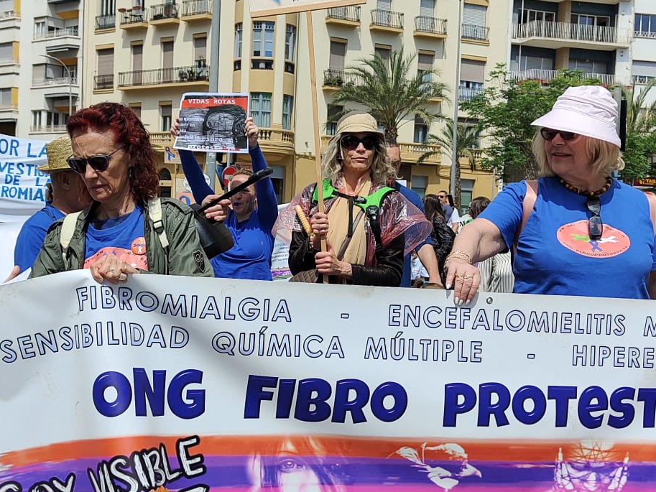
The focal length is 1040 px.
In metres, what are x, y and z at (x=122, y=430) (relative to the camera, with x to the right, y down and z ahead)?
(-0.60, 0.54, 3.01)

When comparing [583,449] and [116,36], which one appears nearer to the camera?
[583,449]

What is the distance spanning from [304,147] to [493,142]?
10471mm

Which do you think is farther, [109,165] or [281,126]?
[281,126]

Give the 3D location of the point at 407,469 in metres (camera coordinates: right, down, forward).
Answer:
(0.25, 0.71, 3.31)

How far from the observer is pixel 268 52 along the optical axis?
169 feet

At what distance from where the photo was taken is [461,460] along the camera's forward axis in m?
3.35

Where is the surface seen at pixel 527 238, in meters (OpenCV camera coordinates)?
(0.69, -0.03, 3.60)

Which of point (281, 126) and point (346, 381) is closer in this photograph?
point (346, 381)

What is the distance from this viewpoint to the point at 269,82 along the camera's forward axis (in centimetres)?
5158

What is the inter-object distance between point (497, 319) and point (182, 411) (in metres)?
1.05

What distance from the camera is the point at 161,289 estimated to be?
3.11 metres

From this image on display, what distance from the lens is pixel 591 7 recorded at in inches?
2299

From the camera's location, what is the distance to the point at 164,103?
181ft

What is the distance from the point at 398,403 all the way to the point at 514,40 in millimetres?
56279

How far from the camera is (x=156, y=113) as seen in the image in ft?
182

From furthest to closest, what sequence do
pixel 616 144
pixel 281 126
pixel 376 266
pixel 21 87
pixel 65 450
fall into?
1. pixel 21 87
2. pixel 281 126
3. pixel 376 266
4. pixel 616 144
5. pixel 65 450

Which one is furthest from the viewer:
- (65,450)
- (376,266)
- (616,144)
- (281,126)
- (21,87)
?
(21,87)

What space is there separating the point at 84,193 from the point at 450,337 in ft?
6.23

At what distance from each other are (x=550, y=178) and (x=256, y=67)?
48.7m

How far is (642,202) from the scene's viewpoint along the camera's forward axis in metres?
3.70

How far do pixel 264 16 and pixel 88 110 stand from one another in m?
3.97

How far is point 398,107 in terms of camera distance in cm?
5143
